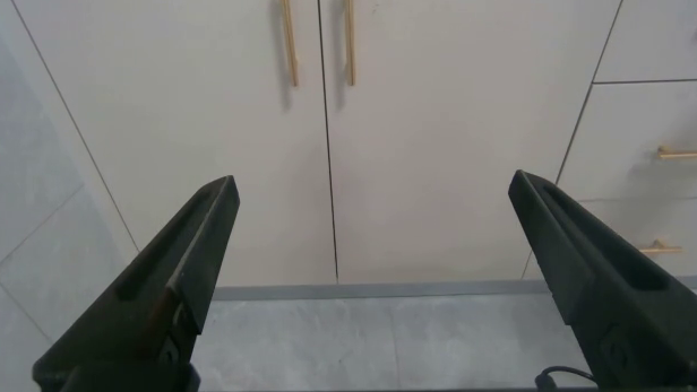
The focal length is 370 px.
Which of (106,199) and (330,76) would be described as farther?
(106,199)

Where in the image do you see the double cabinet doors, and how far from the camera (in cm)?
[327,130], 59.4 cm

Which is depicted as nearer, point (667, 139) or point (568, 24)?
point (568, 24)

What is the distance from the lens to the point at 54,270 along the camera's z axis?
58.3 cm

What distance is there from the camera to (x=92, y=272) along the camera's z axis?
653 millimetres

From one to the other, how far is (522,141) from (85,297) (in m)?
0.797

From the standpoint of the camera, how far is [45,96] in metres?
0.559

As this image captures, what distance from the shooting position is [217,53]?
20.54 inches

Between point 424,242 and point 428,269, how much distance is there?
3.20 inches

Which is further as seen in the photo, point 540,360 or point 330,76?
point 540,360

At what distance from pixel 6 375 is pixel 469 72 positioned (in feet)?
2.565

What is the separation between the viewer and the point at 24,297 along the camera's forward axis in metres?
0.536

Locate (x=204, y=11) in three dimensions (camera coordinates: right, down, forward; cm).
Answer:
(-19.1, -24.4, 49.1)

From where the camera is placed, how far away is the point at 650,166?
0.632m

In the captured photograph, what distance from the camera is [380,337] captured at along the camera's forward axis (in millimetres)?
812

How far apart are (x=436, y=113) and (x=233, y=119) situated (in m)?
0.315

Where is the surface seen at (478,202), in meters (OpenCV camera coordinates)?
(0.238, 0.013, 0.681)

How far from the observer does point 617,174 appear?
64.1 centimetres
